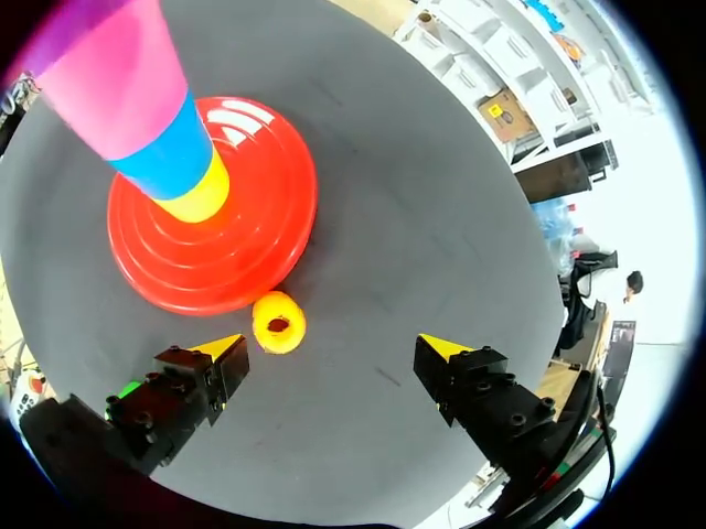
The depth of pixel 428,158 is 213 millimeters.
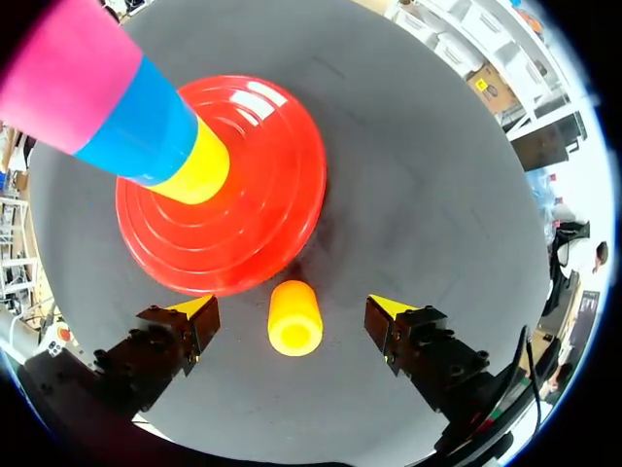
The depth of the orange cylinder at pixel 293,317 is 89 millimeters.
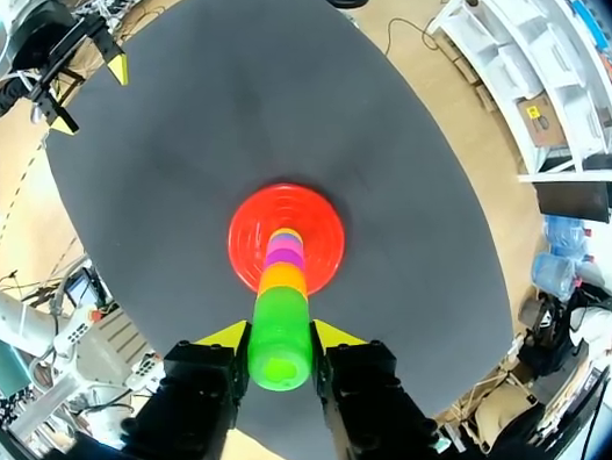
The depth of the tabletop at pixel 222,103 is 338 millimeters.
